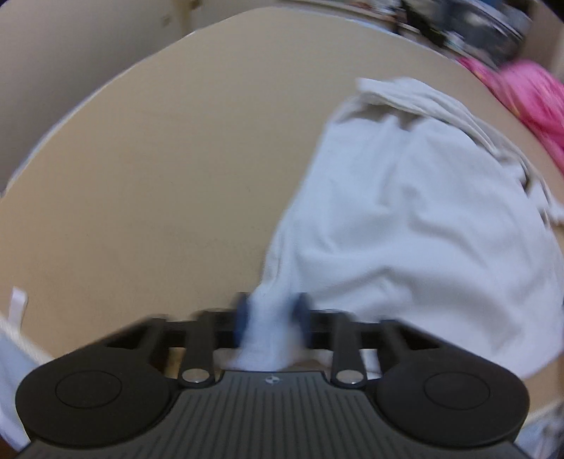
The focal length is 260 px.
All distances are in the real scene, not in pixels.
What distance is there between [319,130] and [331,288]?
0.757 feet

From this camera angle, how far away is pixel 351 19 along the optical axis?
1.288 metres

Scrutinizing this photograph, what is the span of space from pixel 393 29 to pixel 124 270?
2.002m

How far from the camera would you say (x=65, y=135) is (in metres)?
0.292

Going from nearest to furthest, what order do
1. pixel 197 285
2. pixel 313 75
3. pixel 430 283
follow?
pixel 430 283 → pixel 197 285 → pixel 313 75

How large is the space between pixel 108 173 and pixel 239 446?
0.985 ft

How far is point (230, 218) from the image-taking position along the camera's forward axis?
0.228m

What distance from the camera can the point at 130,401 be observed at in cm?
4.8

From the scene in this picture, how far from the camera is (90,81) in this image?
975 mm

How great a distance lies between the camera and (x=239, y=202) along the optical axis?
0.783 ft

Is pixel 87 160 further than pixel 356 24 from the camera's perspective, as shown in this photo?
No

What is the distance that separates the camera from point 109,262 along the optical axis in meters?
0.194

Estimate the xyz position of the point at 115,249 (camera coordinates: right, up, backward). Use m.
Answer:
(-0.142, -0.012, -0.202)

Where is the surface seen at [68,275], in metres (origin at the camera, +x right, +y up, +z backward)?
(-0.189, -0.036, -0.182)

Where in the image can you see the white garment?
[405, 219]

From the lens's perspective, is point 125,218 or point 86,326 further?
point 125,218

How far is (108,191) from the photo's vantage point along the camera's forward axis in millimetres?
235

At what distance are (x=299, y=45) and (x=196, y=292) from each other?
656mm
